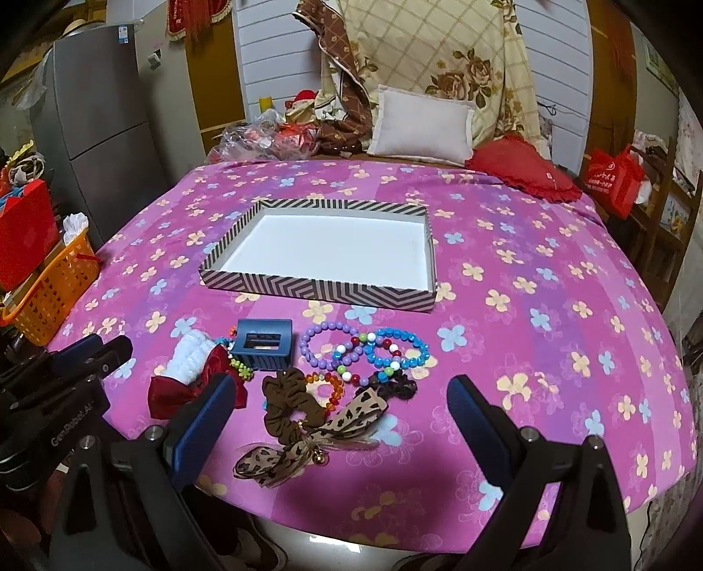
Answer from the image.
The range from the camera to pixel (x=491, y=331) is 294 millimetres.
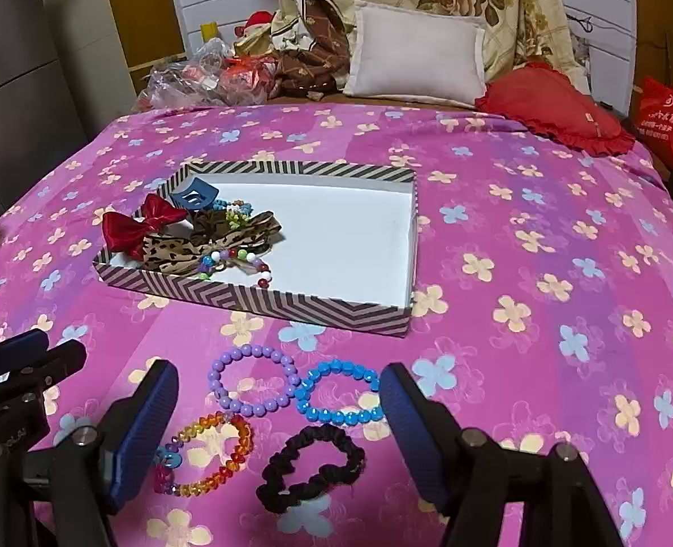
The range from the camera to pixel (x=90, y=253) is 383 millimetres.
